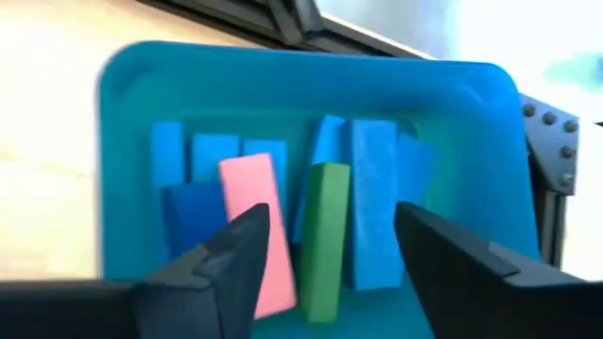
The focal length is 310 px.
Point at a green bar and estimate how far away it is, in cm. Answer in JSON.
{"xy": [325, 239], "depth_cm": 14.7}
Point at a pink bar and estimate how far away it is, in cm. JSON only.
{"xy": [249, 185], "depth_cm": 14.8}
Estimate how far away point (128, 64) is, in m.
0.107
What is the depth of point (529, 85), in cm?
24.2
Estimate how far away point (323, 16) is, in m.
0.180
